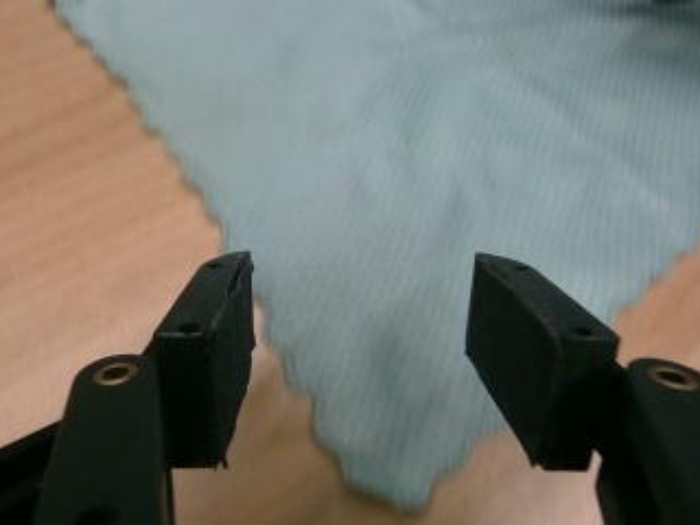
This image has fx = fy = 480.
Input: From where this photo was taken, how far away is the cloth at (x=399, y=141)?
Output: 6.2 in
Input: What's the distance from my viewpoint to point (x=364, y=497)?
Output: 4.1 in
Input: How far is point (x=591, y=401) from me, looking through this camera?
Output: 2.8 in
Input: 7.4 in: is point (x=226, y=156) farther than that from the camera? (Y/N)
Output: N
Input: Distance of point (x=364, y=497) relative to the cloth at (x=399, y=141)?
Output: 4.2 in
